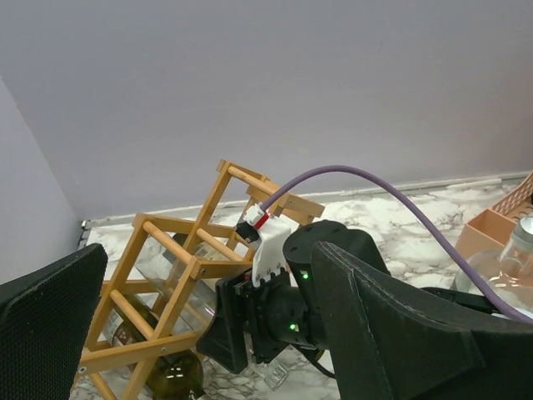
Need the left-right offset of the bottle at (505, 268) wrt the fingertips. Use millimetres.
Right 345mm.

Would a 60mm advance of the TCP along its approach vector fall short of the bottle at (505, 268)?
Yes.

